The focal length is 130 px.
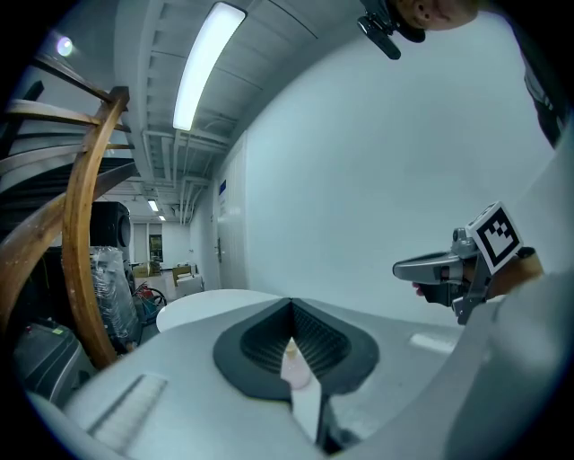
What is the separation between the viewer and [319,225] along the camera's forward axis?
1.796 ft

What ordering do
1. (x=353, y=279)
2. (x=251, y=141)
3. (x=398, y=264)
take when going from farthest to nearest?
(x=251, y=141) > (x=353, y=279) > (x=398, y=264)

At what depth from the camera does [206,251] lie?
2301 millimetres

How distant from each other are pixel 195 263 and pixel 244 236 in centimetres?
389.5

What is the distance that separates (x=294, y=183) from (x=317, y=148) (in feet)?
0.65

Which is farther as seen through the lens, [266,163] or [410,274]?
[266,163]

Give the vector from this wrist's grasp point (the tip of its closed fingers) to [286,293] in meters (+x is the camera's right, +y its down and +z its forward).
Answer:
(-0.020, 0.274, 0.584)

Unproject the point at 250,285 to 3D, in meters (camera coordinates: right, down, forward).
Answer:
(-0.294, 0.406, 0.986)

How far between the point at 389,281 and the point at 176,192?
3557 millimetres

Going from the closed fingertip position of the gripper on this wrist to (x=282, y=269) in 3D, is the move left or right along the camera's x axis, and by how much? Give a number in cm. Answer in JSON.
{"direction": "left", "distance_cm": 4.0}

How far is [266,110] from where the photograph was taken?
0.83 metres

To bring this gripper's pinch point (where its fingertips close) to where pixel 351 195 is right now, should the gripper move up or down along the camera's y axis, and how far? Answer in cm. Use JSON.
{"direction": "up", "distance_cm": 18.5}

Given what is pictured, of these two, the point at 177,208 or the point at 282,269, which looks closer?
the point at 282,269

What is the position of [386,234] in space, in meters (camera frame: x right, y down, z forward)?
(0.299, 0.007, 0.366)

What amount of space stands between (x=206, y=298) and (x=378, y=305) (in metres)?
0.83

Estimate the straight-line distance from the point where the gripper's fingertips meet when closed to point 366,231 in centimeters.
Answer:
39.5

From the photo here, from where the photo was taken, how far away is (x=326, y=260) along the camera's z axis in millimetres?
523

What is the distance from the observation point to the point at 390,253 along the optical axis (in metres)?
0.35

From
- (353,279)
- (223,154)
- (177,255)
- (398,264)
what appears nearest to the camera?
(398,264)

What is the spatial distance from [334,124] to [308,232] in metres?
0.48

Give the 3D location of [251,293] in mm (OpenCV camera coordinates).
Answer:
(-222, 362, 754)

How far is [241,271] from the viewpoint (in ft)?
3.66

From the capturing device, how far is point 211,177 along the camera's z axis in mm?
2038

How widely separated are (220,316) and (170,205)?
12.930 ft

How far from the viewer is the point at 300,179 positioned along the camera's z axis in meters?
0.62

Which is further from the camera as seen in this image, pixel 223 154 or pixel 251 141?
pixel 223 154

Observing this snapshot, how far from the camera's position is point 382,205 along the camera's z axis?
0.37 metres
